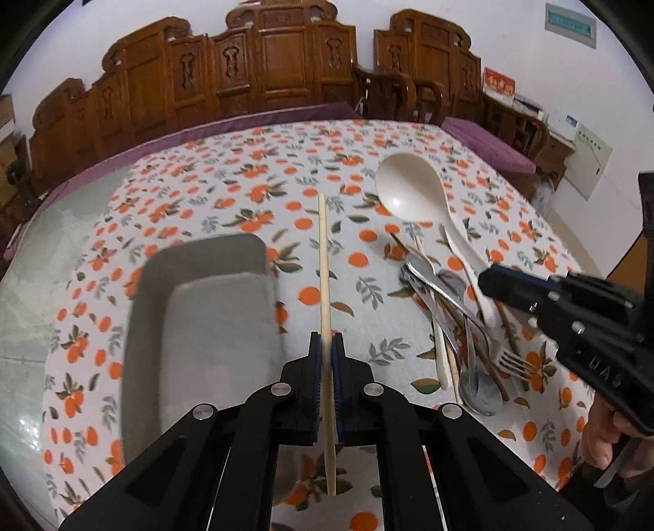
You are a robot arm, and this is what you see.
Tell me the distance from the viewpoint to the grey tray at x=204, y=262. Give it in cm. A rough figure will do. It's 22 cm away.
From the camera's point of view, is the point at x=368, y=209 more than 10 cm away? yes
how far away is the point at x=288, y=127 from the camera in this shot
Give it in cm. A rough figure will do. About 52 cm.
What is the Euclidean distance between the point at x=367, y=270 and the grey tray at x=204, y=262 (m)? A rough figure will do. Estimated: 0.16 m.
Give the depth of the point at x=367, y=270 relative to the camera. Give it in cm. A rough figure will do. 26 cm.
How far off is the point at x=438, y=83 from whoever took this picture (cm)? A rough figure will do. 58 cm.
